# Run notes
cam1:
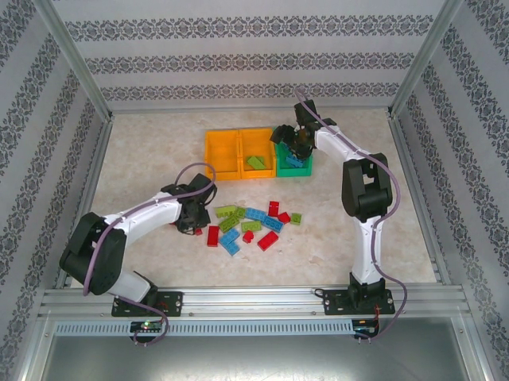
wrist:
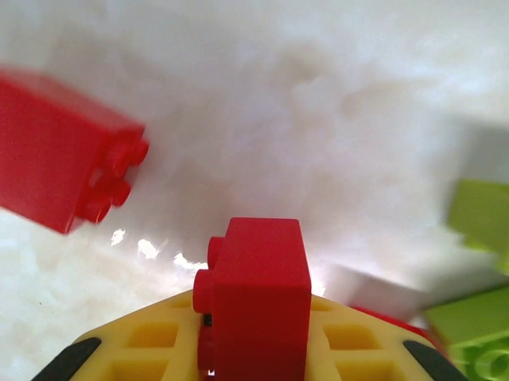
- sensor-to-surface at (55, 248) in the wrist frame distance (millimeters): 117
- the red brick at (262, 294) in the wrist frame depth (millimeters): 58
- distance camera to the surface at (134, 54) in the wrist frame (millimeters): 101
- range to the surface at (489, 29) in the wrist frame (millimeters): 100
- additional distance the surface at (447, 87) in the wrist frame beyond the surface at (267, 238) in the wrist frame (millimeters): 29
